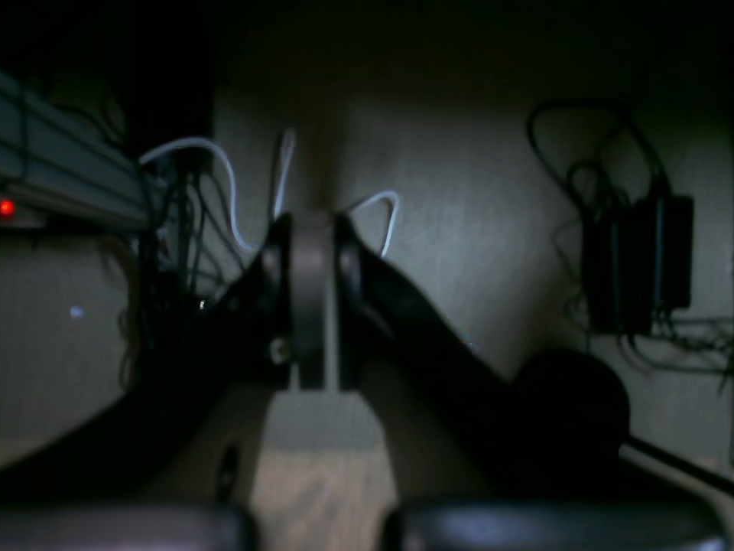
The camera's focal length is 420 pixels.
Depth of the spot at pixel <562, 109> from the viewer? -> 29 in
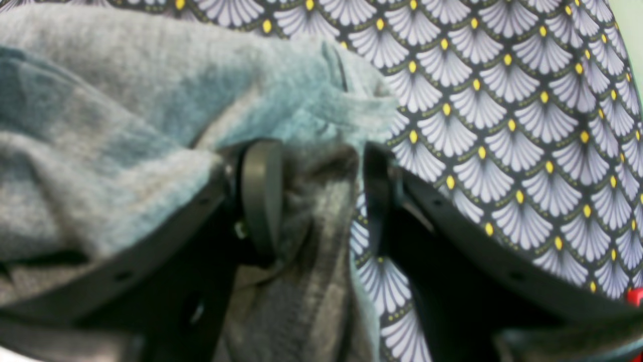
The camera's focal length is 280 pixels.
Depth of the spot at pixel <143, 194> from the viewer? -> 3 in
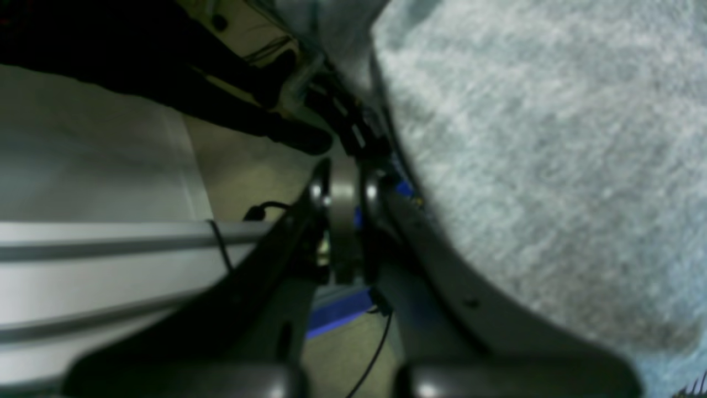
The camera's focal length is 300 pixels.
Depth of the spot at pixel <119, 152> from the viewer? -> 53 in
